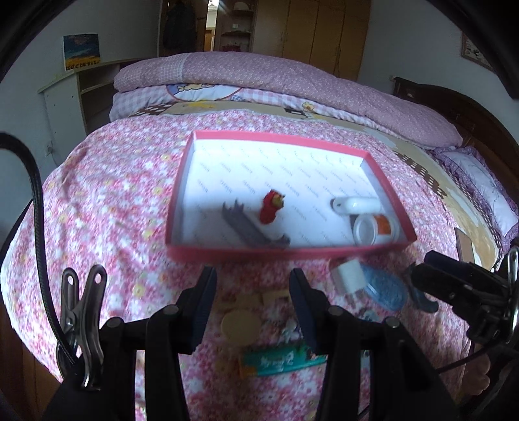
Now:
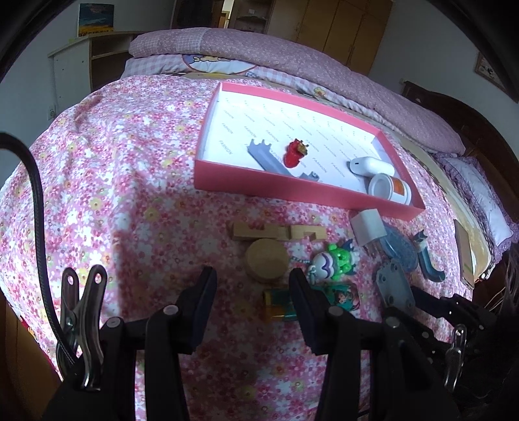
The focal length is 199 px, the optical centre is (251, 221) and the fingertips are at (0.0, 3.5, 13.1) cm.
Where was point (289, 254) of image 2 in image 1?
[264, 317]
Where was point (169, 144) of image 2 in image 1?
[149, 211]
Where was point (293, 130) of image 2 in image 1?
[271, 173]
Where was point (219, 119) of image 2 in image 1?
[195, 174]
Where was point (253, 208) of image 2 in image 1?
[229, 276]
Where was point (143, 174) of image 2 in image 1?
[127, 251]
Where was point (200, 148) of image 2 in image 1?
[174, 221]
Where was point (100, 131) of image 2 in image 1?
[86, 196]
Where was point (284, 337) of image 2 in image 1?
[260, 388]
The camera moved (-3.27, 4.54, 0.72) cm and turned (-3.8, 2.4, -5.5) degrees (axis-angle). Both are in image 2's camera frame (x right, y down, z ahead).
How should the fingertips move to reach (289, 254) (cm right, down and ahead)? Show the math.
In image 1: (264, 317)
Lens distortion: too large to triangulate
Depth ~ 15.1 cm
Right of the camera = (x - centre x) * depth / focal length = (289 - 251) * 15.1 / 199 = 2.9 cm
Down from the camera = (y - centre y) * depth / focal length = (254 - 221) * 15.1 / 199 = 2.5 cm
Offset = (right, down, depth) - fingertips = (2.9, 2.5, 15.1) - (0.0, 3.5, 13.1) = (2.9, -1.0, 2.0) cm
Is that point where the fingertips would close? no
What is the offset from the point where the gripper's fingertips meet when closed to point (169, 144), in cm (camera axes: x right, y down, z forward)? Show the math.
In image 1: (149, 211)
Lens distortion: too large to triangulate
Depth ~ 18.4 cm
Right of the camera ~ -8.5 cm
Down from the camera ~ -8.1 cm
Offset = (right, down, depth) - fingertips = (-8.5, -8.1, 18.4) - (0.0, 3.5, 13.1) = (-8.5, -11.6, 5.3) cm
Is that point where the fingertips would close? no
